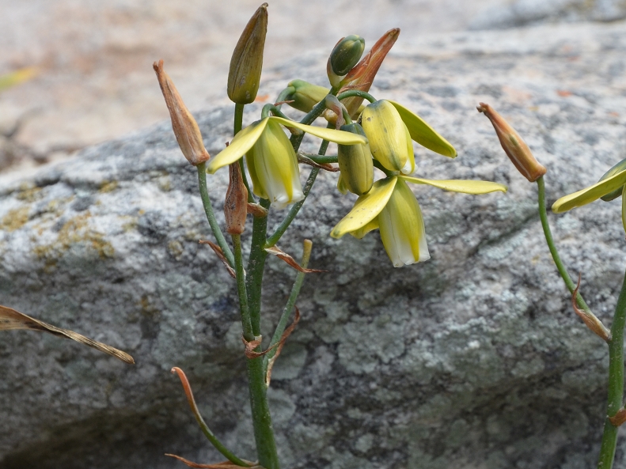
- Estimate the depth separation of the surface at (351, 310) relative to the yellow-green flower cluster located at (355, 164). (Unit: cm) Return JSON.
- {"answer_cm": 11.5}
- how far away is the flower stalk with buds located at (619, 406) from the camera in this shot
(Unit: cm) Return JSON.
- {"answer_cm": 53.7}
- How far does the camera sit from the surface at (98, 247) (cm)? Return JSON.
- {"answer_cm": 59.3}
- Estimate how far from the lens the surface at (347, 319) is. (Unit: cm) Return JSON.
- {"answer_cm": 60.5}
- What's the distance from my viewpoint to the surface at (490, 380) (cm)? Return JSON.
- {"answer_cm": 61.0}
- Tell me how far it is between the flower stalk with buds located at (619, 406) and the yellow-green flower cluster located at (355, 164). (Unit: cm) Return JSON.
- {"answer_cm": 12.9}
